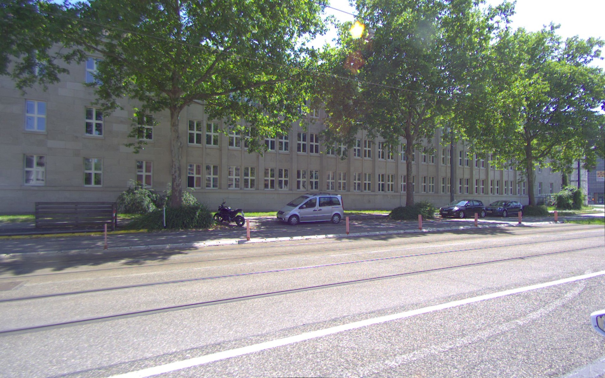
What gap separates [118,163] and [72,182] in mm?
3073

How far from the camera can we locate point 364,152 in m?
33.9

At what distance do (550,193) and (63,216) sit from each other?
5198 cm

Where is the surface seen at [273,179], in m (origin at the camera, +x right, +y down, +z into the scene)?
(-2.88, -1.10, 28.88)

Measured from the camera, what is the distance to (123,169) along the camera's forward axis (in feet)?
75.7

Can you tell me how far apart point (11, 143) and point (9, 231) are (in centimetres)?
1181

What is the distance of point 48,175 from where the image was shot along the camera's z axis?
2100 centimetres

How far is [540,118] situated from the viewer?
1076 inches

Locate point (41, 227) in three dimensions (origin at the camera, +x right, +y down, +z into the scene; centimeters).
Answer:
(-1078, 141, 1271)

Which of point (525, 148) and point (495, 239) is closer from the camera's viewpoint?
point (495, 239)

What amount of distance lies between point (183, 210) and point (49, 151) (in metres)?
13.0

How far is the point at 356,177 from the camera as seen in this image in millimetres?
36788

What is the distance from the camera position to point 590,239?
10.5m

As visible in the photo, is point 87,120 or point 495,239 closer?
point 495,239

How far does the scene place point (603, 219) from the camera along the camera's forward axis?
19.3 m

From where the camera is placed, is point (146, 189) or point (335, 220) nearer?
point (335, 220)

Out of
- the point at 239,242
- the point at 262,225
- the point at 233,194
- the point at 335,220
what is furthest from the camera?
the point at 233,194

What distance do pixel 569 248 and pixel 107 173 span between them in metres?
25.9

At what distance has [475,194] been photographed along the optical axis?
41.8 m

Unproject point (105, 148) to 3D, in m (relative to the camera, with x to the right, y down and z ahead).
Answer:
(-14.45, -2.99, 22.53)

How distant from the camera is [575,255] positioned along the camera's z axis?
25.1 feet

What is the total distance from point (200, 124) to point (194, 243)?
1908 cm

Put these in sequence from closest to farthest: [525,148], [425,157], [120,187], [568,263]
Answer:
[568,263]
[120,187]
[525,148]
[425,157]
